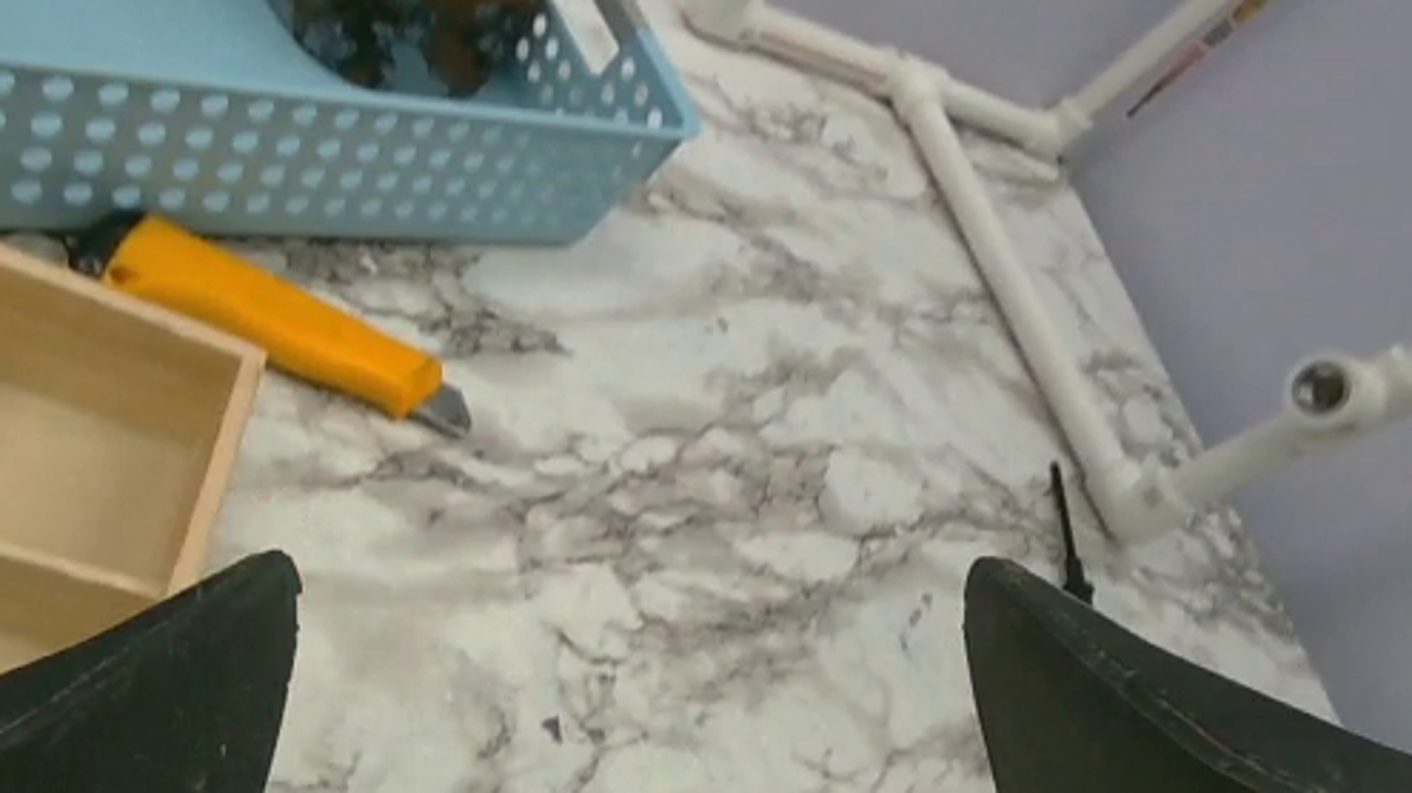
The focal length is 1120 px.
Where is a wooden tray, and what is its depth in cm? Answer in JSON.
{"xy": [1, 440], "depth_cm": 32.1}
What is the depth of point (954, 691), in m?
0.51
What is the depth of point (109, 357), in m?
0.32
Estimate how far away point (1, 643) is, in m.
0.29
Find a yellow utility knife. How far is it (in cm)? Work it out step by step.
Position in the image: (141, 255)
Endpoints: (88, 228), (470, 416)
Size in pixels = √((470 − 88)² + (416 − 228)²) = 426 px
Real size ≈ 14.3 cm
Depth = focal length × real size ÷ size in pixels = 1120 × 14.3 ÷ 426 = 37.6 cm
